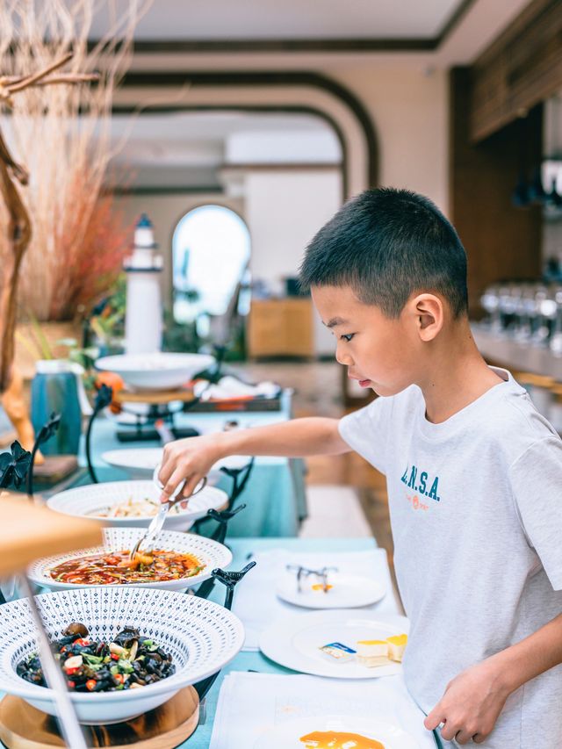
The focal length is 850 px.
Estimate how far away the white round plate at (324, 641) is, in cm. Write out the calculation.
Edge pixels: (259, 645), (406, 645)
True size ≈ 19.3 cm
Apparent size = 406 - 259 = 147 px
Distance = focal length * true size / apparent size = 850 * 19.3 / 147 = 111.6 cm
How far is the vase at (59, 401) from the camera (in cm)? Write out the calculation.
Edge pixels: (55, 360), (56, 455)
True size ≈ 21.0 cm
Apparent size = sqrt((56 - 55)^2 + (455 - 360)^2) = 95 px
Distance = focal length * true size / apparent size = 850 * 21.0 / 95 = 187.9 cm
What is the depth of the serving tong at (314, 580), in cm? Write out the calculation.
Edge pixels: (286, 569), (337, 573)
True size ≈ 8.0 cm
Apparent size = sqrt((337 - 286)^2 + (573 - 569)^2) = 51 px
Distance = focal length * true size / apparent size = 850 * 8.0 / 51 = 133.3 cm
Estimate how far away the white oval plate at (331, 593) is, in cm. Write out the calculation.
Edge pixels: (276, 589), (386, 593)
True size ≈ 16.7 cm
Apparent size = sqrt((386 - 276)^2 + (593 - 589)^2) = 110 px
Distance = focal length * true size / apparent size = 850 * 16.7 / 110 = 129.0 cm
